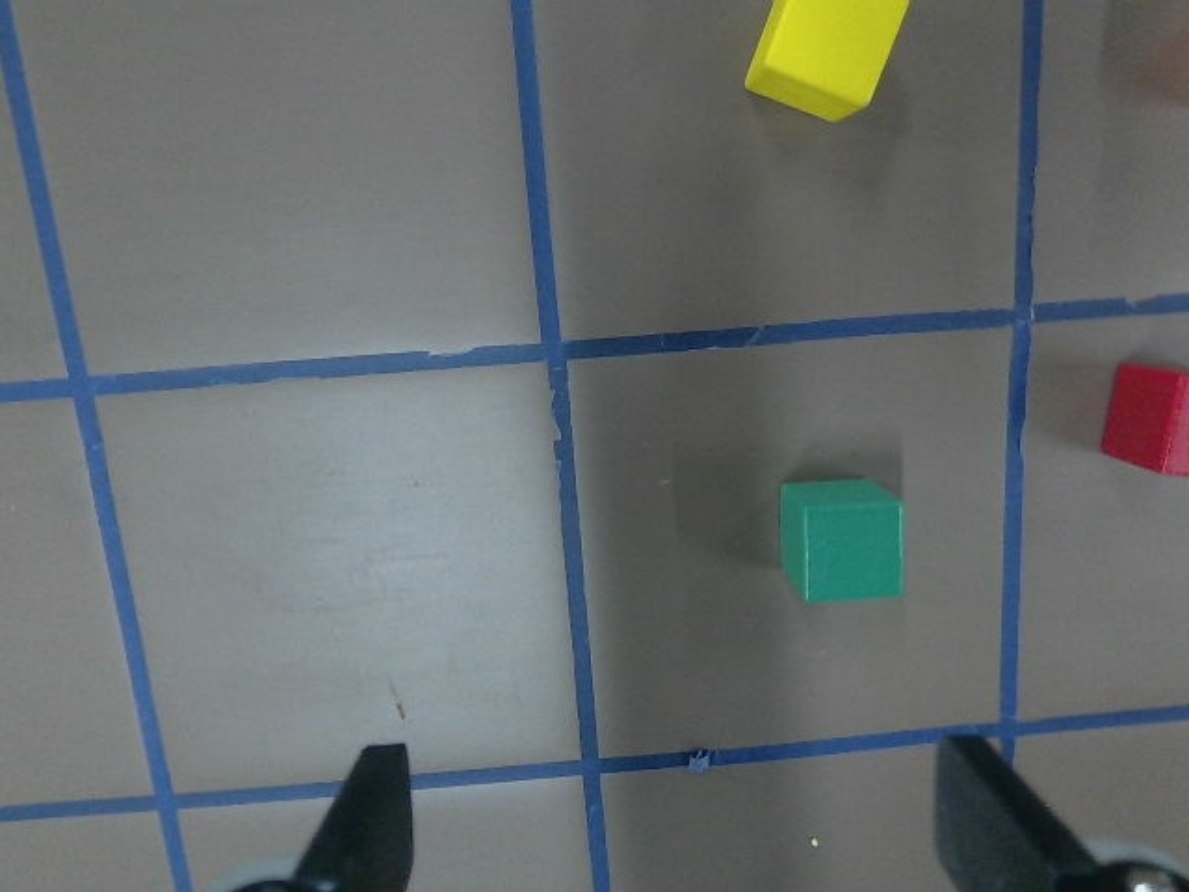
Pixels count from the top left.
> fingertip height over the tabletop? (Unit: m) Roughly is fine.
0.29 m
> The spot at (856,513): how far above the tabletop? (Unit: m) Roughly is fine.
0.05 m
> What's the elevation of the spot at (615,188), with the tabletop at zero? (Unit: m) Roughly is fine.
0.00 m
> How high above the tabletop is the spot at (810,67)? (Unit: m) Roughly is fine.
0.05 m
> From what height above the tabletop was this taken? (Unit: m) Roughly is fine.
0.44 m
